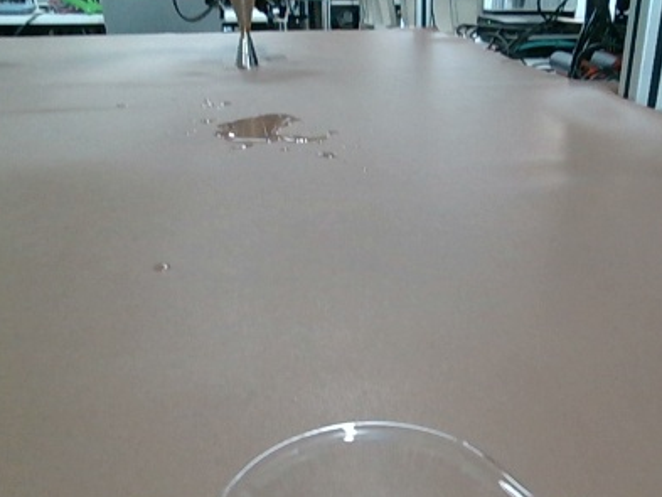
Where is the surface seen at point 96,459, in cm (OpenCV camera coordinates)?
(-7.4, 6.7, 21.2)

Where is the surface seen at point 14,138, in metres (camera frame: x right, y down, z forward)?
(-0.290, -0.100, 0.639)

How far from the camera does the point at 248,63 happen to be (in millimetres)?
1067

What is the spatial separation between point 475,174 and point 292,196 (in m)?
0.140

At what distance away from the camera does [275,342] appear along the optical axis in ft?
0.895

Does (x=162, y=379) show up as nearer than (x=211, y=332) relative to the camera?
Yes

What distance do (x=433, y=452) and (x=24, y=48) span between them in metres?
1.479

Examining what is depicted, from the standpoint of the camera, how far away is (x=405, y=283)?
318mm

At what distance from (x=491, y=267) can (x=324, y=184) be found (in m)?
0.176

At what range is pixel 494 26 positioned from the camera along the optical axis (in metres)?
1.449

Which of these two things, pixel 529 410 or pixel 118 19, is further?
pixel 118 19

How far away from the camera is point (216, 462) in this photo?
0.680ft

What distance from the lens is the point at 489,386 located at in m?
0.235

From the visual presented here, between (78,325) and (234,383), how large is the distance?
8.9 cm

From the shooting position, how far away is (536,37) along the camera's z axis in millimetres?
1272

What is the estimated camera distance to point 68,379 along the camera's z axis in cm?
25.6

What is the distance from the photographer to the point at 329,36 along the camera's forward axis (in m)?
1.565

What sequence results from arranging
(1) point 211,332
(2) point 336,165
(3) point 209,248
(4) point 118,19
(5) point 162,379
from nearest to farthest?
(5) point 162,379 → (1) point 211,332 → (3) point 209,248 → (2) point 336,165 → (4) point 118,19

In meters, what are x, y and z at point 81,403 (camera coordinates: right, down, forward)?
(-0.088, 0.056, 0.241)

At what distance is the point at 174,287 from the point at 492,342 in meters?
0.157

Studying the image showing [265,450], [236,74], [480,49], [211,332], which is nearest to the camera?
[265,450]

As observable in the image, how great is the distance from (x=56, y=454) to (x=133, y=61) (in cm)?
104.9
